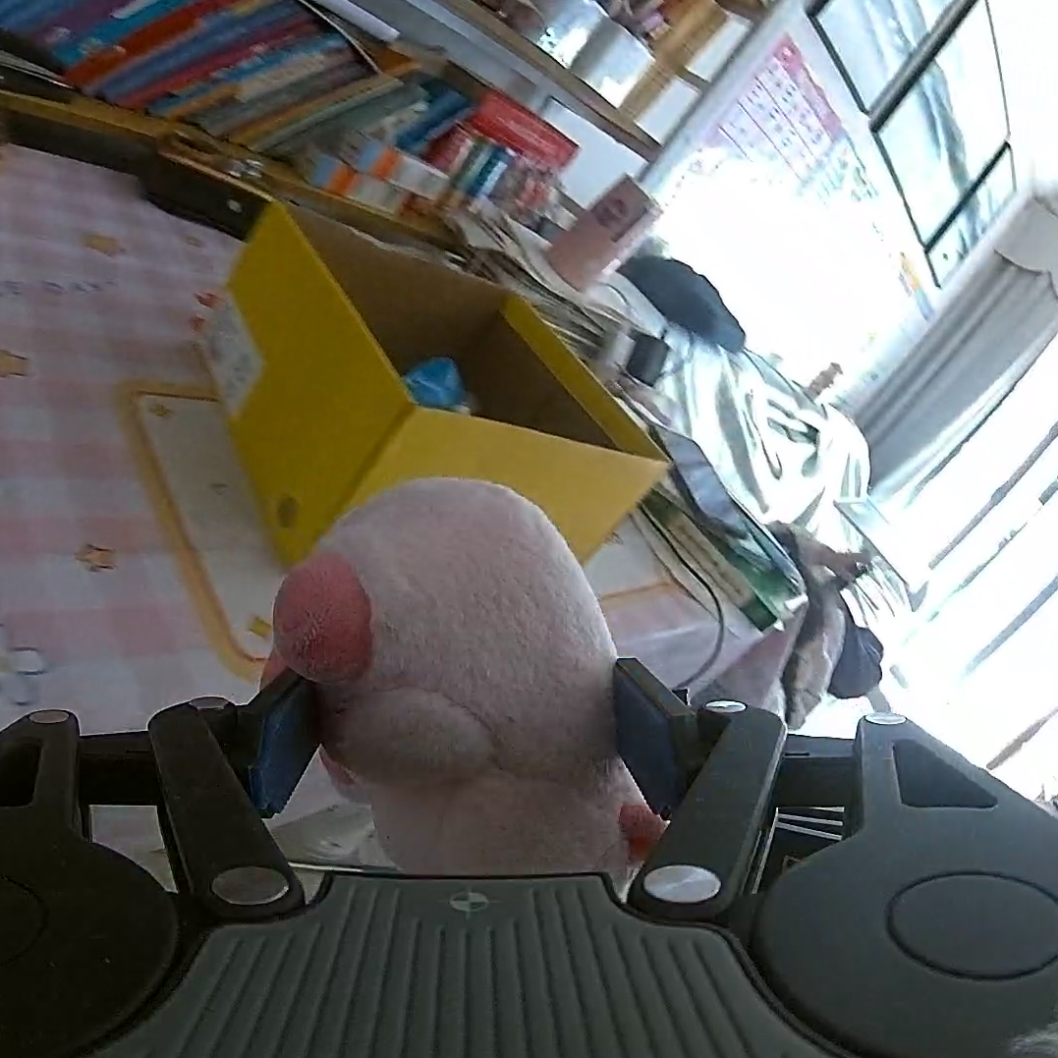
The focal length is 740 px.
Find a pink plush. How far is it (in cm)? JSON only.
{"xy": [444, 618], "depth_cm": 12.4}
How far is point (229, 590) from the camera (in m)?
0.33
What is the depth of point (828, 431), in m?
2.62
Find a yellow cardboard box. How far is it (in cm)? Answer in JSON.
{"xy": [319, 321], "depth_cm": 37.0}
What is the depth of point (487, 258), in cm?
88.8
